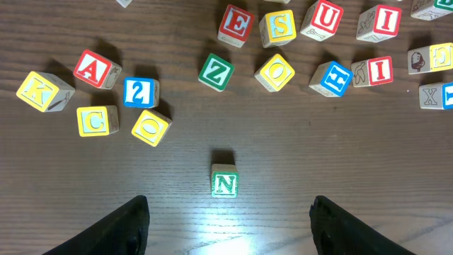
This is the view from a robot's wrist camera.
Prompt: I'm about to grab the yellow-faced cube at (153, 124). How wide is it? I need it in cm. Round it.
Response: ~3 centimeters.

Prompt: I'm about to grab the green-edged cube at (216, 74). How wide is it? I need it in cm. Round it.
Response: ~3 centimeters.

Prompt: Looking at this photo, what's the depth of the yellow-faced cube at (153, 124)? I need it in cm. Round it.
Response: ~24 centimeters.

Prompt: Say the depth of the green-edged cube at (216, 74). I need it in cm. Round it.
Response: ~24 centimeters.

